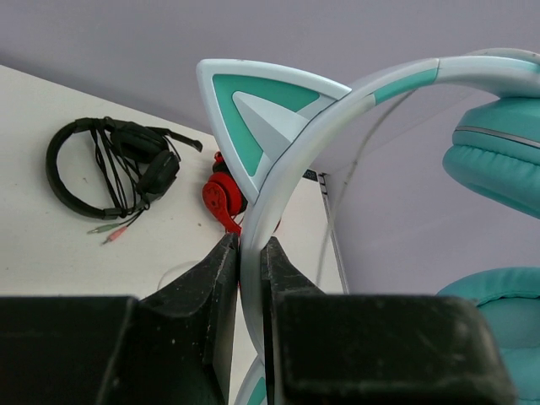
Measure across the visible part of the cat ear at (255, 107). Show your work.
Real span ~ 4.1 cm
Endpoints: (201, 61), (294, 140)
Span in the image = sqrt((294 - 201)**2 + (140 - 61)**2) = 122 px
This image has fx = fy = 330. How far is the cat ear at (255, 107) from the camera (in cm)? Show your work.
Depth = focal length * real span / span in the image = 330 * 4.1 / 122 = 11.1 cm
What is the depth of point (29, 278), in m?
0.421
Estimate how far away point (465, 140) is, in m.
0.133
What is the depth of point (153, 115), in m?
0.658
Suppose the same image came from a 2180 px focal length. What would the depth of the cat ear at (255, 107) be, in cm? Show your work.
Depth = focal length * real span / span in the image = 2180 * 4.1 / 122 = 73.3 cm
